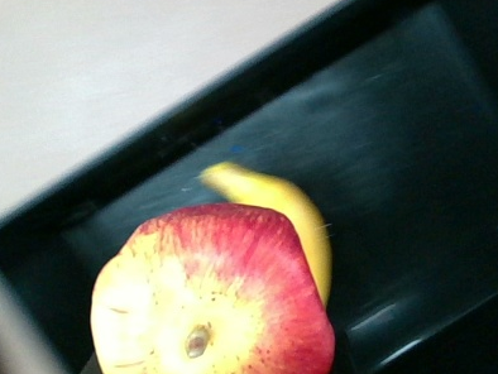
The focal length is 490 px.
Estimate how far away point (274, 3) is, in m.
0.338
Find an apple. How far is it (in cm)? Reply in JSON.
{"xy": [212, 330], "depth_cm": 12.1}
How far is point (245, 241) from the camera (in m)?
0.126
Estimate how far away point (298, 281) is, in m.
0.126
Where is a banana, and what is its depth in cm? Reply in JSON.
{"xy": [247, 187], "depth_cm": 32.5}
